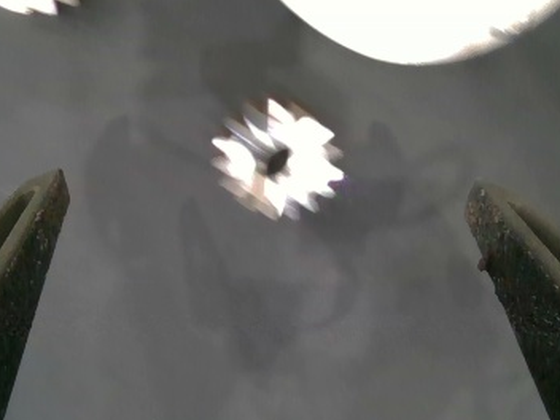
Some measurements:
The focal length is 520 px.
(1) distance the spot at pixel (x=296, y=32) and the loose gear @ (x=276, y=159)
Tell me briefly.
Solution: roughly 5 centimetres
(2) distance from camera to the spot at pixel (x=56, y=333)? Tell me briefly.
Solution: Close to 23 centimetres.
(3) So how far away from us is the spot at pixel (x=233, y=145) in this picture? Tell me briefly.
Solution: Approximately 20 centimetres.
(4) Work out how far the loose gear @ (x=276, y=159) is from the camera's viewpoint. Tell me briefly.
Solution: 20 centimetres, roughly.
(5) Please give distance of the spot at pixel (x=468, y=361) from the spot at pixel (x=136, y=128). Tell me briefly.
Solution: 20 centimetres or so.
(6) Give me the range from the camera to the spot at pixel (x=136, y=128). Tell me briefly.
Solution: I'd say 20 centimetres.
(7) distance from camera to the spot at pixel (x=339, y=210)? Tell me briefly.
Solution: 23 centimetres from the camera.
